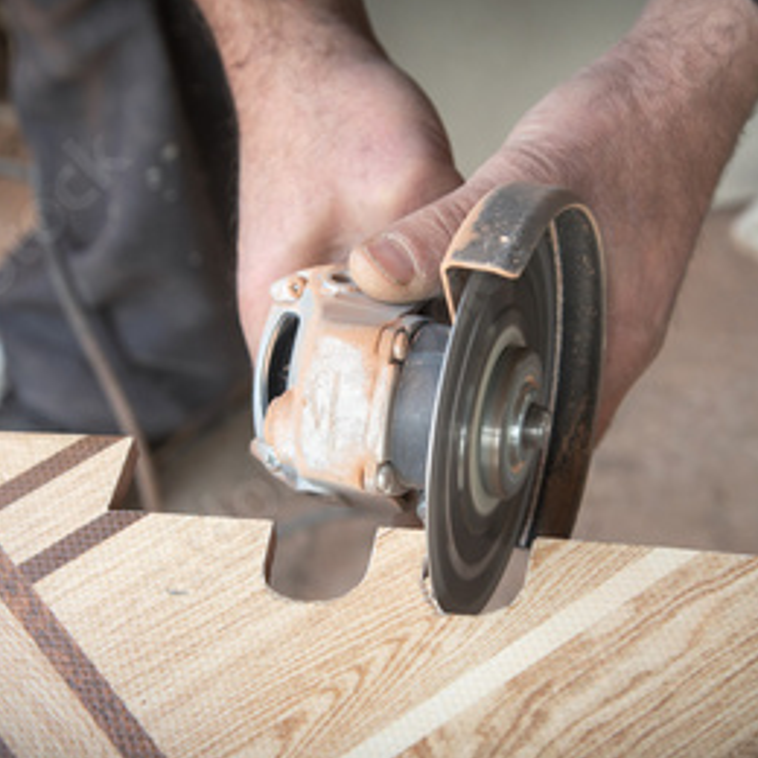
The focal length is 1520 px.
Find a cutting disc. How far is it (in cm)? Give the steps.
Location: (491, 430)
Opposite edges: (459, 610), (540, 243)
Span in pixels = √((540 - 459)² + (610 - 243)²) = 376 px
Real span ≈ 12.3 cm
Distance from the camera = focal length × real span / span in pixels = 1520 × 12.3 / 376 = 49.7 cm
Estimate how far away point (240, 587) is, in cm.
51.6
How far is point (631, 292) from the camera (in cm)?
60.3
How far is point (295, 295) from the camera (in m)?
0.52
